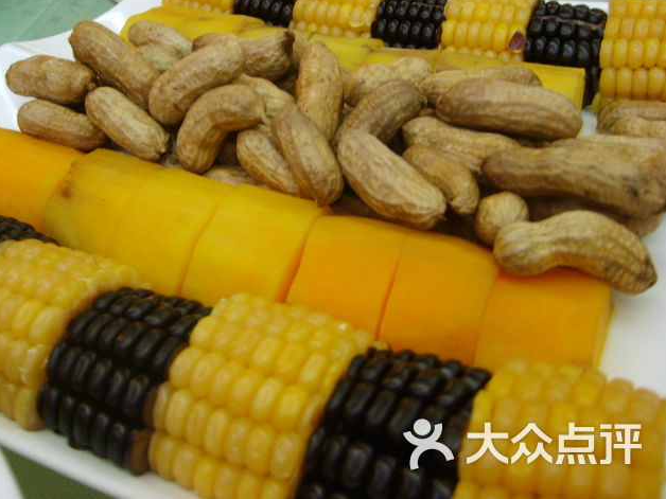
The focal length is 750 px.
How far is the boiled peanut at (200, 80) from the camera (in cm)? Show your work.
Endpoints: (151, 115), (240, 43)
Physical size ≈ 4.2 cm
Size in pixels = sqrt((240 - 151)^2 + (115 - 43)^2) = 114 px
Depth = focal length * physical size / size in pixels = 750 * 4.2 / 114 = 27.6 cm
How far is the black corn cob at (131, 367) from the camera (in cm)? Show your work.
Endpoints: (148, 290), (85, 451)
Physical size ≈ 4.3 cm
Size in pixels = sqrt((148 - 85)^2 + (451 - 290)^2) = 173 px
Depth = focal length * physical size / size in pixels = 750 * 4.3 / 173 = 18.6 cm
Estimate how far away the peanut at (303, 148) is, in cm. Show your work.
Endpoints: (283, 107), (333, 203)
Physical size ≈ 3.4 cm
Size in pixels = sqrt((333 - 283)^2 + (203 - 107)^2) = 108 px
Depth = focal length * physical size / size in pixels = 750 * 3.4 / 108 = 23.6 cm
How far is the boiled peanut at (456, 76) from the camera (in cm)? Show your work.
Endpoints: (419, 89), (533, 71)
Physical size ≈ 4.2 cm
Size in pixels = sqrt((533 - 419)^2 + (89 - 71)^2) = 115 px
Depth = focal length * physical size / size in pixels = 750 * 4.2 / 115 = 27.4 cm
